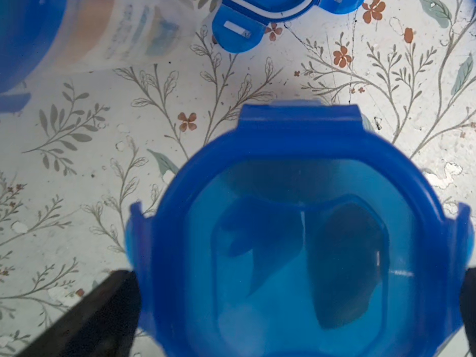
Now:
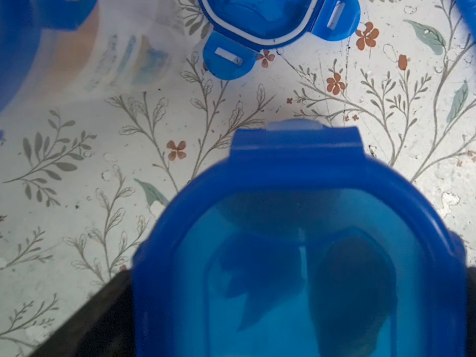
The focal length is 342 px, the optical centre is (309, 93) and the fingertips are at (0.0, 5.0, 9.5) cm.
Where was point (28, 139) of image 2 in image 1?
[44, 111]
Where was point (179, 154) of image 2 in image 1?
[190, 125]
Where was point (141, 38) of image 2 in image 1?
[154, 10]
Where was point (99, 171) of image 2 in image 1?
[113, 142]
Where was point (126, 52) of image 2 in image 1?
[141, 22]
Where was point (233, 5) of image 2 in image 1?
out of view
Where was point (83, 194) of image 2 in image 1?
[98, 164]
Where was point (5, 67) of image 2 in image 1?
[35, 29]
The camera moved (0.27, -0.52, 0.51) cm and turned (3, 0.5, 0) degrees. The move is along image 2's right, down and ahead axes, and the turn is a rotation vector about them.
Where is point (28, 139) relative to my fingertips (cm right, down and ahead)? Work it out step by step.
Match in image 1: (44, 111)
Lens distortion: small
Corrected for the turn = (44, 111) rotated by (-3, -0.5, 0) degrees = (38, 129)
Shift in x = 38 - 28 = 10 px
Pixels from centre = 38 - 309 = -271 px
Depth = (focal length * move right - pixels from centre * move ahead) / shift = (342 * 0.27 - (-271) * 0.51) / 10 = (92.34 - (-138.21)) / 10 = 230.55 / 10 = 23.1 cm
Right of the camera ≈ -19.0 cm
Down from the camera ≈ 2.9 cm
From the fingertips = (right, down, depth) - fingertips = (-19.0, 2.9, 23.1) - (0.0, 5.0, 9.5) = (-19.0, -2.1, 13.6) cm
Would the fingertips close on that exact spot? no
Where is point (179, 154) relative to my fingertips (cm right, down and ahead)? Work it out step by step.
Match in image 1: (190, 125)
Lens distortion: small, but non-square pixels can throw off triangulation
Depth by eye ≈ 22.7 cm
Right of the camera ≈ -8.6 cm
Down from the camera ≈ 3.8 cm
From the fingertips = (right, down, depth) - fingertips = (-8.6, 3.8, 22.7) - (0.0, 5.0, 9.5) = (-8.6, -1.2, 13.2) cm
Would the fingertips close on that exact spot? no
